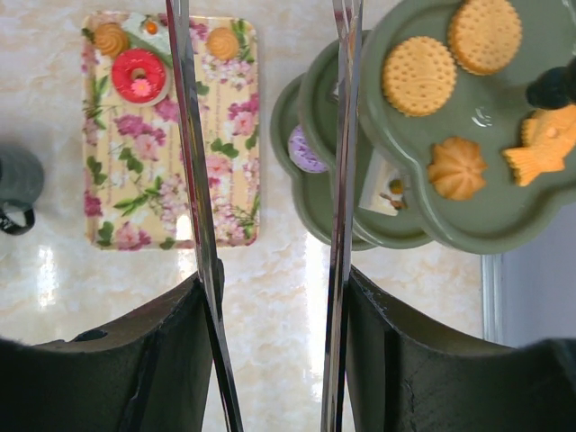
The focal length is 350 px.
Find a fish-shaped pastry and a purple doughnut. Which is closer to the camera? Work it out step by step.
Fish-shaped pastry: at (549, 132), depth ~ 23.4 cm
Purple doughnut: at (302, 157), depth ~ 44.3 cm
Comparison: 23.4 < 44.3
Answer: fish-shaped pastry
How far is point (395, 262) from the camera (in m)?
0.50
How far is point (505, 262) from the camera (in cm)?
56.0
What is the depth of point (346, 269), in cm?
12.7
